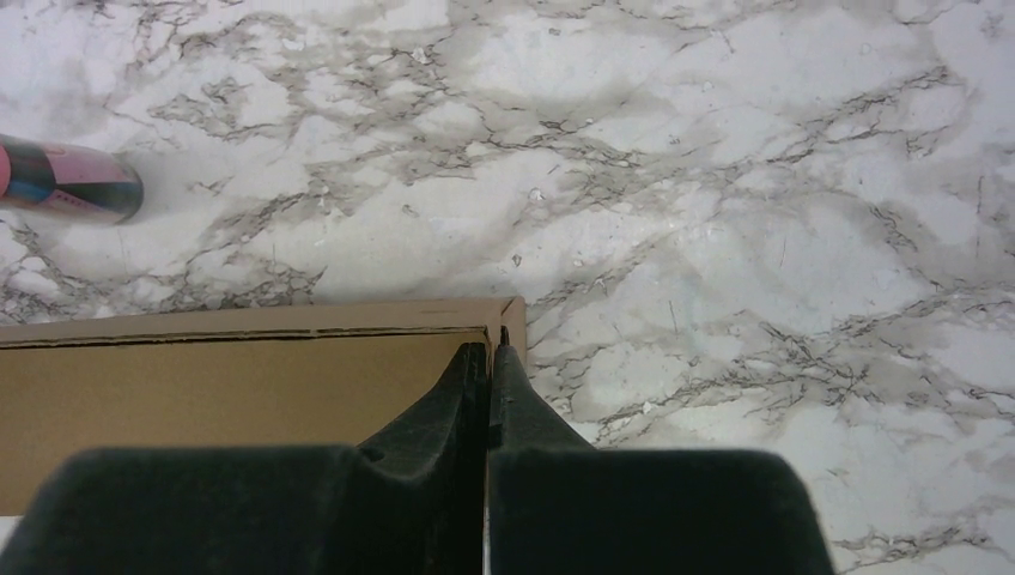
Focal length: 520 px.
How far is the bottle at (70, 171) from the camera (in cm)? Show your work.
True span ≈ 4.1 cm
Edges: (63, 213), (75, 146)
Apparent span = √((75 − 63)² + (213 − 146)²) = 68 px
Distance from the camera = focal length × true span / apparent span = 520 × 4.1 / 68 = 31.4 cm
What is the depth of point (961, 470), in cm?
34.6
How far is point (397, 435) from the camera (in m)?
0.08
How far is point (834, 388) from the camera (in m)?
0.35
